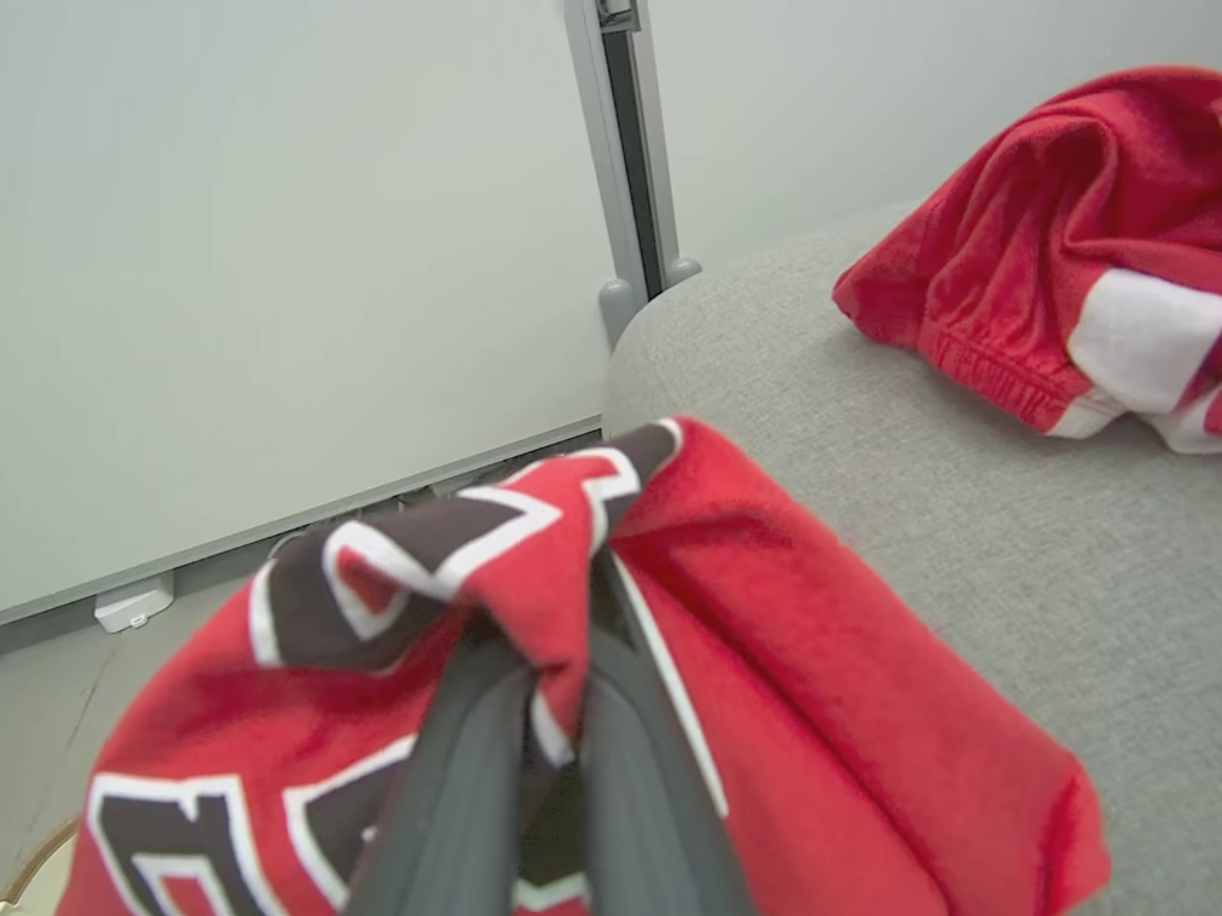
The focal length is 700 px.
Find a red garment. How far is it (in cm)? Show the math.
Pixel: (1187, 261)
Endpoints: (1152, 421), (1166, 69)
Apparent span = √((1166 - 1152)² + (421 - 69)²) = 352 px
Real span ≈ 10.7 cm
Depth = focal length · real span / apparent span = 700 · 10.7 / 352 = 21.3 cm
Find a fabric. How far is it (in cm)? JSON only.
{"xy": [1207, 607], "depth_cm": 19.6}
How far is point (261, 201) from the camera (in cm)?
66.4
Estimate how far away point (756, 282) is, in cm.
44.0
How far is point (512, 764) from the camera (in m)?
0.066
